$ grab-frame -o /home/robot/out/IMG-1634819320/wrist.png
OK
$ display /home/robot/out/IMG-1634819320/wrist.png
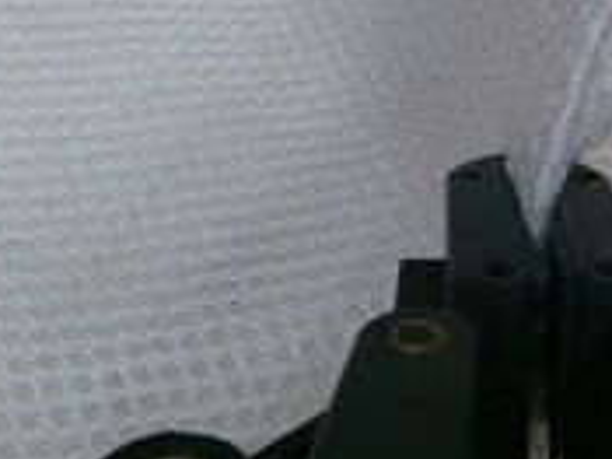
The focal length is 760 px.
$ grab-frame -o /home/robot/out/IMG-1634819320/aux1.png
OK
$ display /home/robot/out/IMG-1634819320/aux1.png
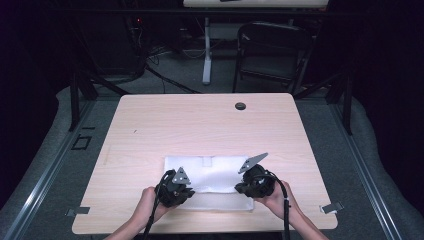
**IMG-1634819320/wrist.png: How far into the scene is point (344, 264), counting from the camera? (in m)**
0.145 metres

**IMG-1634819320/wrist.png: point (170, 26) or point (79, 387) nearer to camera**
point (79, 387)

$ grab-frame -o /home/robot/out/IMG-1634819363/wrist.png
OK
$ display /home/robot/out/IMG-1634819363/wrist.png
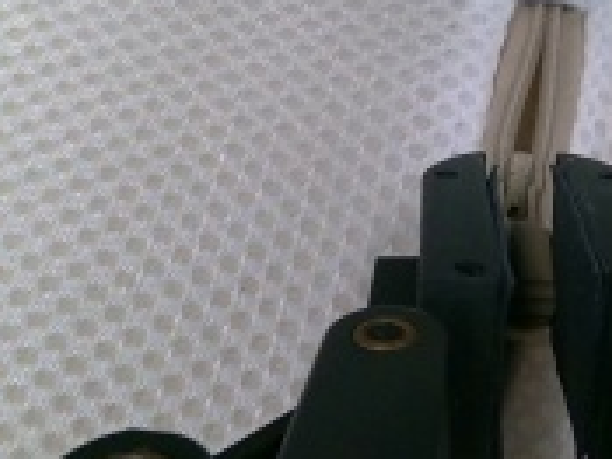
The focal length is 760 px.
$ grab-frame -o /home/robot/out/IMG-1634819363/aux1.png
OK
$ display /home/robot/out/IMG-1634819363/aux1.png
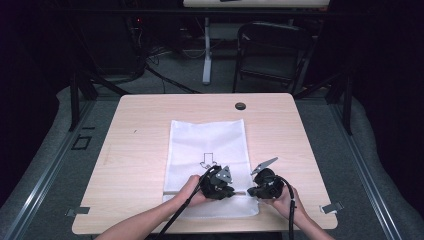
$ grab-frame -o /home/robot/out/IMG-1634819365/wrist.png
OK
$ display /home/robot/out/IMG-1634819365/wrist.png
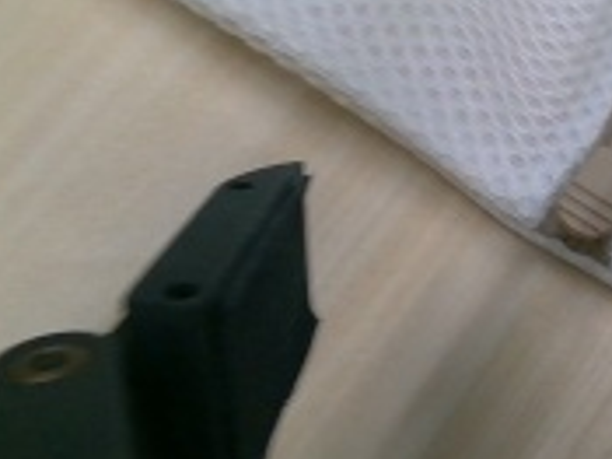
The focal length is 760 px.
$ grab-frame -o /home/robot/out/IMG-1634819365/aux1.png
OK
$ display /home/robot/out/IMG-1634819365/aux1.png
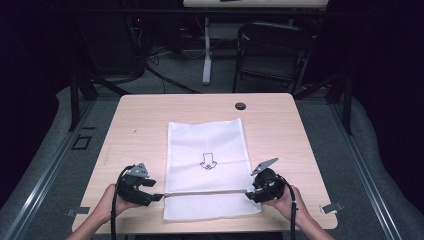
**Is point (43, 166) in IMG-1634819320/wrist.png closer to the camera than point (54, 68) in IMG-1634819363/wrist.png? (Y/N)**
N

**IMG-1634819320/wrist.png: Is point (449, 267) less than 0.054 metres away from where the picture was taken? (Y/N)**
N

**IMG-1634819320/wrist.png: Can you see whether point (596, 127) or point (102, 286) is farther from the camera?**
point (102, 286)

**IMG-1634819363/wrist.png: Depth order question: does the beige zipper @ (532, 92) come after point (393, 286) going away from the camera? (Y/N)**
Y

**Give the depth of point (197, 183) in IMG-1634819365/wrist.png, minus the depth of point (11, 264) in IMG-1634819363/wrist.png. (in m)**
0.022 metres

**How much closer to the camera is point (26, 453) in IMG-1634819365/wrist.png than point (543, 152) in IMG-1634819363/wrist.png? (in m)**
0.045 metres

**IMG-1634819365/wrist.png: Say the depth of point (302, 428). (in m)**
0.134 metres

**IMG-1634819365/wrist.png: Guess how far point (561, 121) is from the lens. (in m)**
0.144 metres

